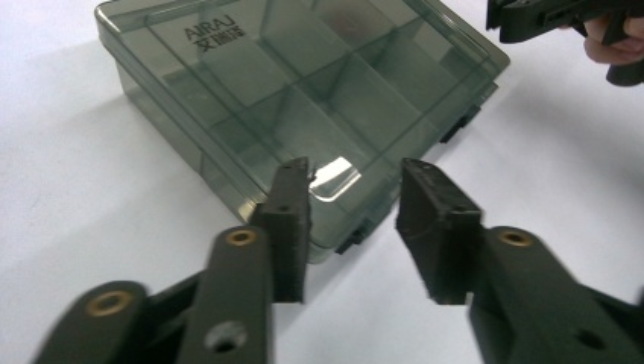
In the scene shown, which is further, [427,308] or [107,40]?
[427,308]

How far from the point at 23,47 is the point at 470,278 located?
21.9 cm

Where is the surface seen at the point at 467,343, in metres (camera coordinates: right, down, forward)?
(0.074, 0.082, 0.167)

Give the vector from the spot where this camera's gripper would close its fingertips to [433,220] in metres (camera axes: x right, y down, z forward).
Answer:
(0.017, 0.007, -0.032)

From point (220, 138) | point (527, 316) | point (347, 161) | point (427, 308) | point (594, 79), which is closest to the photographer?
point (527, 316)

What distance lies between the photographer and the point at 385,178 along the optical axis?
14.5 cm

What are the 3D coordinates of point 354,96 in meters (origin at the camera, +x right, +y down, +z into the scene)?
(0.019, -0.050, 0.192)

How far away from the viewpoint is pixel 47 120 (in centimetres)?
14.8

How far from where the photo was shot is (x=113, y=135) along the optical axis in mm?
155

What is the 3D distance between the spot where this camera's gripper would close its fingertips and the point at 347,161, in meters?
0.038

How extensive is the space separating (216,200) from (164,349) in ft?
0.333

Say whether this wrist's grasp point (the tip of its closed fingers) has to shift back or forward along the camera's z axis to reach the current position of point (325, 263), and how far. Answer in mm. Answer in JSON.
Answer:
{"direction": "forward", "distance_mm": 50}

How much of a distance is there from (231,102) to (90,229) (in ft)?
0.255

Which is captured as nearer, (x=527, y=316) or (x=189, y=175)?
(x=527, y=316)

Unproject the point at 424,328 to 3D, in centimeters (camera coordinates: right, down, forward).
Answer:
(5.1, 7.2, 16.2)

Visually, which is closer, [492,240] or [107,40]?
[492,240]

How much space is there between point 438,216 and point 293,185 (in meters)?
0.038

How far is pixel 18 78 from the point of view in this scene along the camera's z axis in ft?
0.503

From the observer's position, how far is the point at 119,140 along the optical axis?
15.5 centimetres

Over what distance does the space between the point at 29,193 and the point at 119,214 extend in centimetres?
3.4

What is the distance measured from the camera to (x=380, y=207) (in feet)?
0.472

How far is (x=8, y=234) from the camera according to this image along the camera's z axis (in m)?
0.124

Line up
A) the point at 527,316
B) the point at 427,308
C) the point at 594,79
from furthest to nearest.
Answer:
the point at 594,79 > the point at 427,308 > the point at 527,316

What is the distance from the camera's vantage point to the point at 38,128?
0.146 meters

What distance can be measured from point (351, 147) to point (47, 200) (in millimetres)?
129

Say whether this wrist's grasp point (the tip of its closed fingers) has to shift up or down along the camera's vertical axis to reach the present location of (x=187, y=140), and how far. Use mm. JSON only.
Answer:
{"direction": "up", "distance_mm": 20}

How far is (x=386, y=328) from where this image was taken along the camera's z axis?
0.156 metres
